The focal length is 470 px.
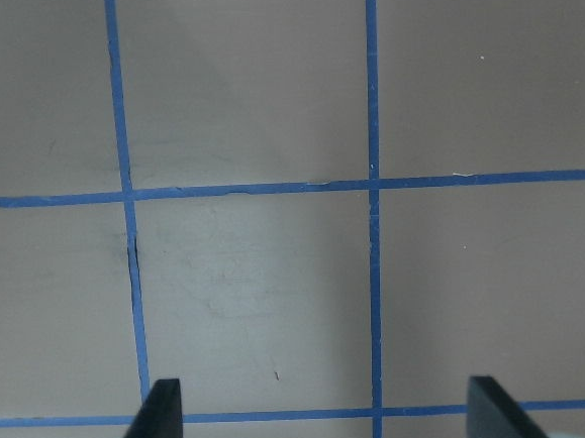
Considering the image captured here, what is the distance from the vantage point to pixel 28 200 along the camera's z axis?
456 mm

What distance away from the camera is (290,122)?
44.5 cm

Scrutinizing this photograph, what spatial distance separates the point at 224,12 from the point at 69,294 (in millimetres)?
316

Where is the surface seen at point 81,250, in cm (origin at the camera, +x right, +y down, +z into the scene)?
(-21.1, 3.2, 46.3)

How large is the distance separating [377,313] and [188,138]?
25.4cm

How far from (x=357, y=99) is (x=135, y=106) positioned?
0.689 feet

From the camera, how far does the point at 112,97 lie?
0.441 m

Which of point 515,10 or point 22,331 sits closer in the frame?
point 515,10

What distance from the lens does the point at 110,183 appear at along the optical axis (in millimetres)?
453

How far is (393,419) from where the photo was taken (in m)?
0.489

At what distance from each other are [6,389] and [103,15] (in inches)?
15.46

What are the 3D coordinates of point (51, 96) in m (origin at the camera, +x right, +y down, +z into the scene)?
(-0.230, -0.117, 0.441)

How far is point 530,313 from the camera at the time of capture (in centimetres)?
47.2

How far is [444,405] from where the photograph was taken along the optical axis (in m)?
0.487

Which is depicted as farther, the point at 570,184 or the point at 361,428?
the point at 361,428

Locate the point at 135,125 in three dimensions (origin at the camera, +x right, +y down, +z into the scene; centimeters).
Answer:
(-15.0, -9.0, 44.5)

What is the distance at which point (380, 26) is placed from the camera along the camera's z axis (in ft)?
1.416

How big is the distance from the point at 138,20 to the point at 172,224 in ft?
0.635

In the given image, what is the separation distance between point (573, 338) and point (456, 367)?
121 mm

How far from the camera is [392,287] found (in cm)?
46.8

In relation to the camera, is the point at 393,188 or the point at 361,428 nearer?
the point at 393,188
